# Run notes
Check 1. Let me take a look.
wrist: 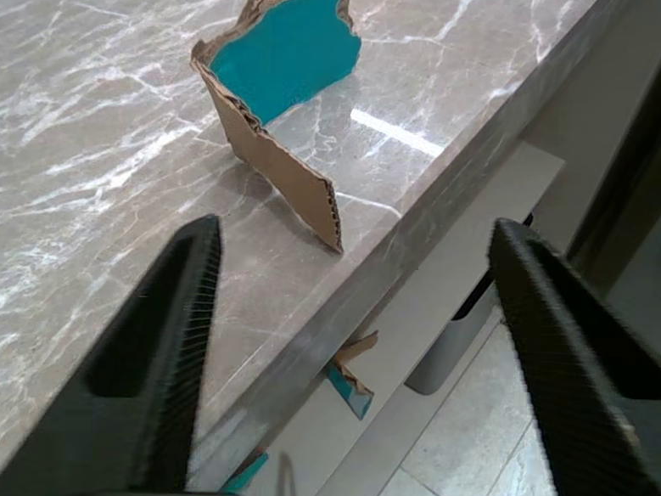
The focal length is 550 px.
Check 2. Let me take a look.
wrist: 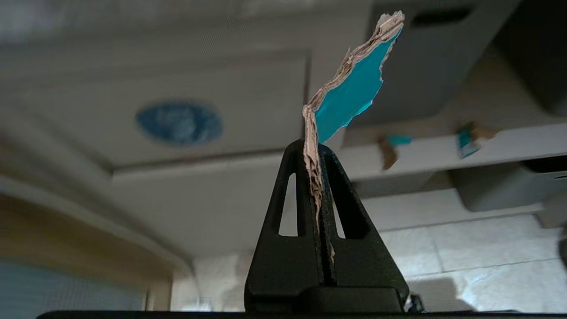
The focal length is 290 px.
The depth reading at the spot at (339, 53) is 0.274 m.
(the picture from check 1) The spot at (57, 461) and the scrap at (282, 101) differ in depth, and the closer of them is the spot at (57, 461).
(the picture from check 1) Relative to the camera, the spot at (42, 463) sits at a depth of 0.066 m.
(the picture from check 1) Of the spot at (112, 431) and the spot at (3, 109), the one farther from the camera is the spot at (3, 109).
